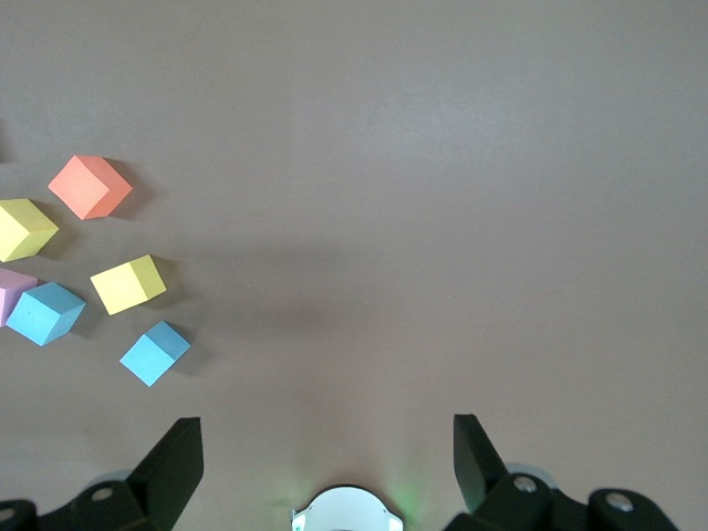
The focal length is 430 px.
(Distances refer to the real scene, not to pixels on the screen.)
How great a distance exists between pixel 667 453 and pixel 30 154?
3.585ft

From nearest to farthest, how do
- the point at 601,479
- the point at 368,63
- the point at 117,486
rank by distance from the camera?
the point at 117,486, the point at 368,63, the point at 601,479

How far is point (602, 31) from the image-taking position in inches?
22.16

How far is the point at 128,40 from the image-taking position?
0.58m

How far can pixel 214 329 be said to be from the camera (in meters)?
0.67

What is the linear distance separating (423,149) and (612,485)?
634 millimetres

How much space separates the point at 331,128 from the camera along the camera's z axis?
23.69 inches

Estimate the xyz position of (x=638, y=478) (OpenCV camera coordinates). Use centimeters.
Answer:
(46.8, 35.1, 70.3)

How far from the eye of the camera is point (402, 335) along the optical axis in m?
0.66

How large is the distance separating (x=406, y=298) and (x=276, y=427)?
307 millimetres

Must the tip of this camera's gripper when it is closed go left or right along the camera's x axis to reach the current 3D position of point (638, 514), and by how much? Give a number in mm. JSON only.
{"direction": "right", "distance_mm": 71}

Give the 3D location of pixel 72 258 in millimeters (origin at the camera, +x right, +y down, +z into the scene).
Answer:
(-436, -14, 652)

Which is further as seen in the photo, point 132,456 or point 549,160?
point 132,456

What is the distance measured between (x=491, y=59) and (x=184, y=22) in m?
0.42

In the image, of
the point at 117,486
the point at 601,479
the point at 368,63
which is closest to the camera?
the point at 117,486

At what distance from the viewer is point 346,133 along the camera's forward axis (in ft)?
1.98

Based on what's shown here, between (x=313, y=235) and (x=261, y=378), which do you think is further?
(x=261, y=378)

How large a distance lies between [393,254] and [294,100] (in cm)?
26.0

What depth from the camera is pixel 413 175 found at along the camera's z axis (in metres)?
0.61

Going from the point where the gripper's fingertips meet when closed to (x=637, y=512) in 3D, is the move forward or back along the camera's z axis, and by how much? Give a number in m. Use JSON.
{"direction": "back", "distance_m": 0.073}

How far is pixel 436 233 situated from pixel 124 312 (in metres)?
0.50

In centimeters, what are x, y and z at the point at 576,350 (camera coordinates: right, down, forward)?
(34.1, 12.8, 65.9)

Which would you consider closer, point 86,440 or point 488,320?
point 488,320

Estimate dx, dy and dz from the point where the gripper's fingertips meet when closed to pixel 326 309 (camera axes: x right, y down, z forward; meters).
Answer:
(-0.035, 0.005, 0.495)

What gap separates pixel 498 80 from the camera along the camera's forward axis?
58.1 centimetres

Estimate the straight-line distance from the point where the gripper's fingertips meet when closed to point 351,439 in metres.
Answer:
0.59

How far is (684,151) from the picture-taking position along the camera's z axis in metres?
0.59
